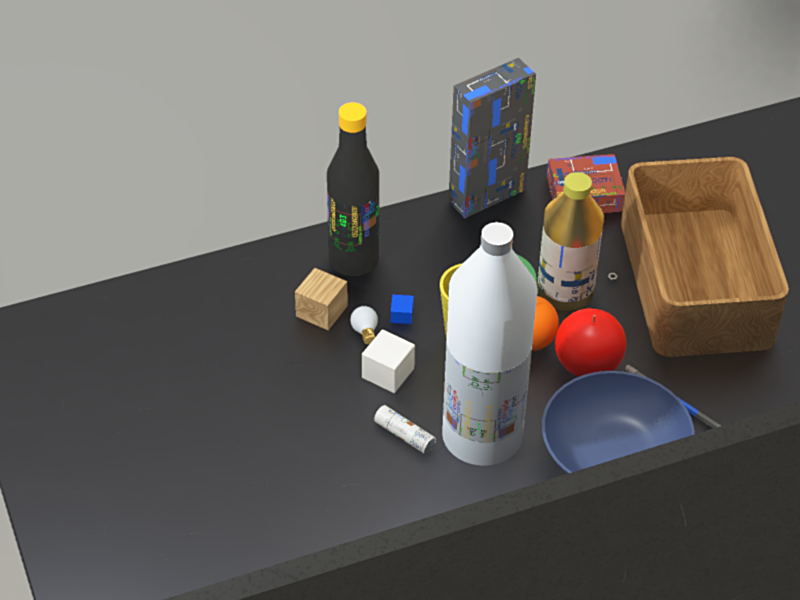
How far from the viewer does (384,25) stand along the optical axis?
11.252 ft

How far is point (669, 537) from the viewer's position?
1553mm

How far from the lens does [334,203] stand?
2087 mm

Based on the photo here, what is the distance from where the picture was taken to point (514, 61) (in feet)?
7.021

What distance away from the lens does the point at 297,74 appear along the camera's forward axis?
3.333m

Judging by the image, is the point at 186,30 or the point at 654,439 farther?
the point at 186,30

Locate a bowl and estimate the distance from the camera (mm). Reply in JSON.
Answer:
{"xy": [610, 419], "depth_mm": 2018}

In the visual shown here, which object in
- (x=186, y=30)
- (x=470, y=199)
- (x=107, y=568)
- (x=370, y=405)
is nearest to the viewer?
(x=107, y=568)

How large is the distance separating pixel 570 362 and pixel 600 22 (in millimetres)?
1546

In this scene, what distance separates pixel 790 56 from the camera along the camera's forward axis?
3.384 metres

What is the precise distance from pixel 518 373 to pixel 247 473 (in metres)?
0.317

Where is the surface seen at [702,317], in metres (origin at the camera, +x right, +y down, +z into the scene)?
(0.335, 0.019, 2.040)

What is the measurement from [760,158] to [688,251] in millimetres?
198

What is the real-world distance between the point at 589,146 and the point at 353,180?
1.228 metres

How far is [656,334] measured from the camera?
207.6 centimetres

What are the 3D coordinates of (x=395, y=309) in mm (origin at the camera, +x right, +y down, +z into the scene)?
(-5, 11, 2103)

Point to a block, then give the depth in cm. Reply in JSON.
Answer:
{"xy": [401, 309], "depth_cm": 210.3}

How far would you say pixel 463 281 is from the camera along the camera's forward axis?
1813 mm

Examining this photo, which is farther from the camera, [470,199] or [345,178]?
[470,199]
